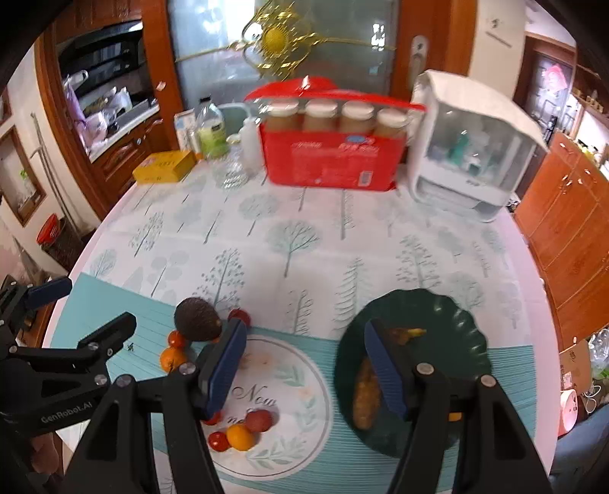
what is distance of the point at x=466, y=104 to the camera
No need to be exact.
around 10in
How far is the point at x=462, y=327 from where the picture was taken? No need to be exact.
around 11in
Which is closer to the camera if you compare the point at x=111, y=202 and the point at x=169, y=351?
the point at x=169, y=351
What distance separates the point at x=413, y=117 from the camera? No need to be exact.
around 16in
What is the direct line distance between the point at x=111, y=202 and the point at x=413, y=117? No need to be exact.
around 62in
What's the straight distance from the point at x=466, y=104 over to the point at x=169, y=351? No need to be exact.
around 24in
